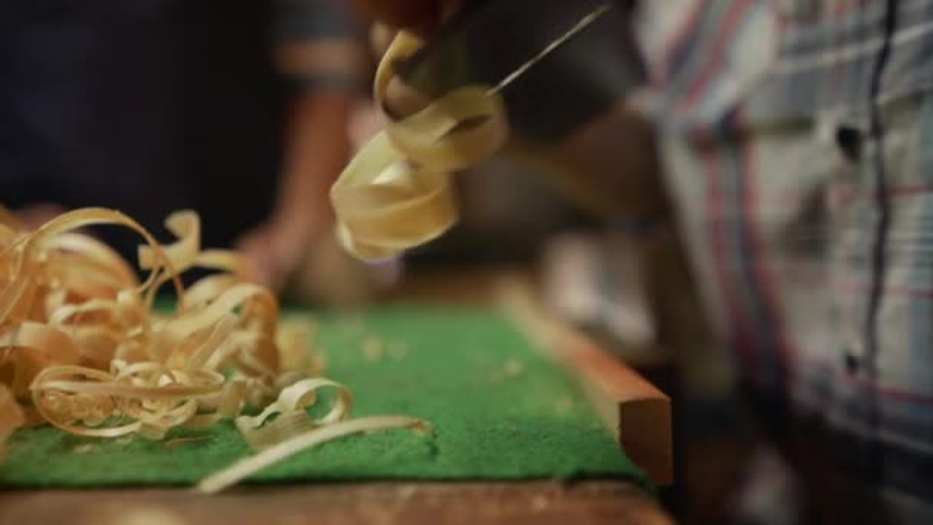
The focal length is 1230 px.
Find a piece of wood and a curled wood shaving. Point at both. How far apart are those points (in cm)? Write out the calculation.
Piece of wood: pixel (602, 383), depth ≈ 58.0 cm
Curled wood shaving: pixel (413, 165), depth ≈ 61.9 cm
Offset in the image plane ≈ 13.9 cm
Depth offset = 61.9 - 58.0 = 3.9 cm
Distance = √(offset in the image plane² + depth offset²) = √(13.9² + 3.9²) = 14.4 cm
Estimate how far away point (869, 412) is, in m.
0.677
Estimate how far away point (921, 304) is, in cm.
62.8
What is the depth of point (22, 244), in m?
0.554
